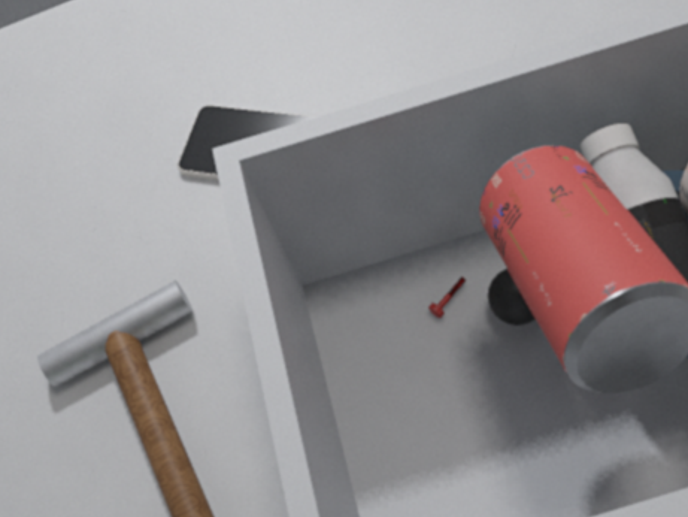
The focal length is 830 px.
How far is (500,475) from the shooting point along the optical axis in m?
0.526

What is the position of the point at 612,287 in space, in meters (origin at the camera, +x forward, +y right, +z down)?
(0.346, 0.113, 0.012)

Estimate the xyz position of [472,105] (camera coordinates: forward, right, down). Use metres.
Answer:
(0.474, 0.074, -0.088)

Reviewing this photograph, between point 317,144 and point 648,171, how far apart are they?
183mm

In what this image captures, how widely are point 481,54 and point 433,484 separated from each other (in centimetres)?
35.5

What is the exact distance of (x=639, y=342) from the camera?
359 millimetres

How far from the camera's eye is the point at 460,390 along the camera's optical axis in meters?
0.556

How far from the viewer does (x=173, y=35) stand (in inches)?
29.69

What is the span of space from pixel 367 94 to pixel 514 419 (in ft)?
0.971

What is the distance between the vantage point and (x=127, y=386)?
57.6cm

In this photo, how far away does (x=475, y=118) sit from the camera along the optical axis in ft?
1.594

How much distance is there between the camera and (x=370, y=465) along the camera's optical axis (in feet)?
1.784

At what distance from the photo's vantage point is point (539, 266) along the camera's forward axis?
38.2cm

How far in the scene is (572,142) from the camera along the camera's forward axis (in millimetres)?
534

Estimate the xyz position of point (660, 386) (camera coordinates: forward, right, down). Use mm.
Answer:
(534, 206, 83)
